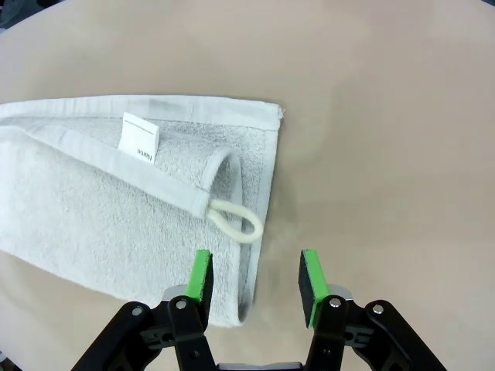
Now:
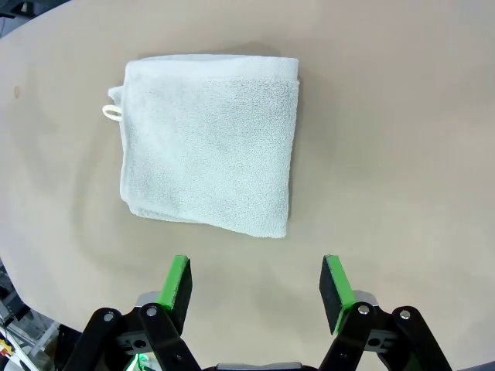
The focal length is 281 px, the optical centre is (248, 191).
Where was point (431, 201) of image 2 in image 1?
hidden
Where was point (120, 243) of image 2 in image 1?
[15, 278]
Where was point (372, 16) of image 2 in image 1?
[240, 32]
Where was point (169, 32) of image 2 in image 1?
[47, 71]
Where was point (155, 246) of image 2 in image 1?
[37, 289]
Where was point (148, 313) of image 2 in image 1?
on the gripper
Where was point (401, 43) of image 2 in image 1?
[281, 65]
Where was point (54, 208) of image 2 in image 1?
out of view
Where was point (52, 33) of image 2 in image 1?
out of view
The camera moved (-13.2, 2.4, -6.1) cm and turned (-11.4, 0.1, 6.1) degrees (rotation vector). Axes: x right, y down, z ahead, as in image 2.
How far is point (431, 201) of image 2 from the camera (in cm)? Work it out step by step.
In image 1: hidden, so can't triangulate
Depth ≈ 25.6 cm
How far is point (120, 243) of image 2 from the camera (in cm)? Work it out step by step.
In image 1: (15, 278)
Lens distortion: too large to triangulate
Depth ≈ 35.5 cm
